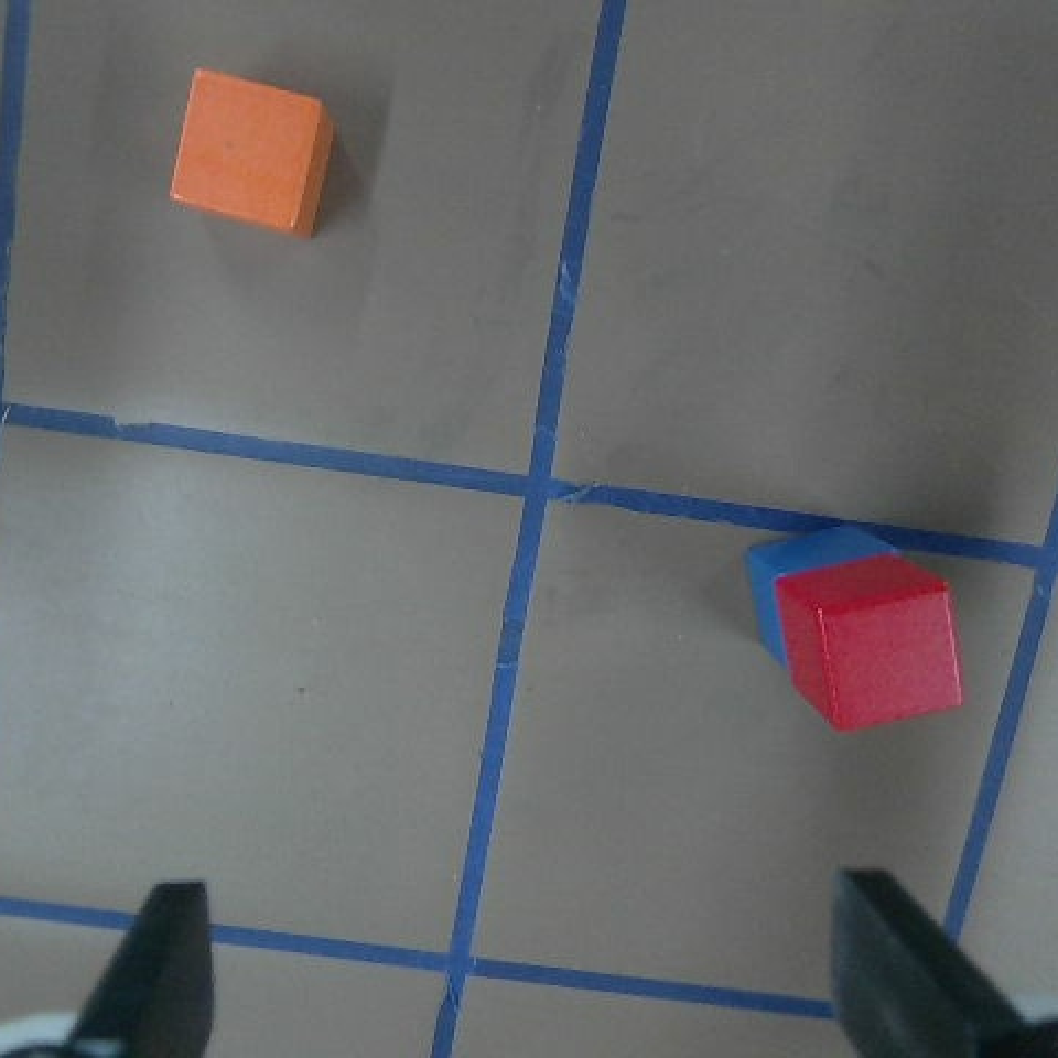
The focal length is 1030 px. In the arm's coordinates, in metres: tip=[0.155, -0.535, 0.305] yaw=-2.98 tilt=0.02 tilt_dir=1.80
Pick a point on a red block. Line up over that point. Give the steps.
Red block: pixel (867, 627)
Going straight down, the gripper lands at: (466, 569)
Gap right in the picture: about 0.144 m
Gap up in the picture: about -0.007 m
Picture right, in the arm's axes = (cos(yaw), sin(yaw)) = (cos(-2.98), sin(-2.98)) = (-0.987, -0.161)
Picture up, in the arm's axes = (-sin(yaw), cos(yaw)) = (0.161, -0.987)
Move = gap right * picture right + gap up * picture up = 0.144 * (-0.987, -0.161) + (-0.007) * (0.161, -0.987) = (-0.143, -0.016) m
New position = tip + move = (0.155, -0.535) + (-0.143, -0.016) = (0.012, -0.551) m
Length of the move = sqrt((-0.143)^2 + (-0.016)^2) = 0.144 m
Lined up before moving (within 0.02 m)? 0.144 >= 0.02, so no
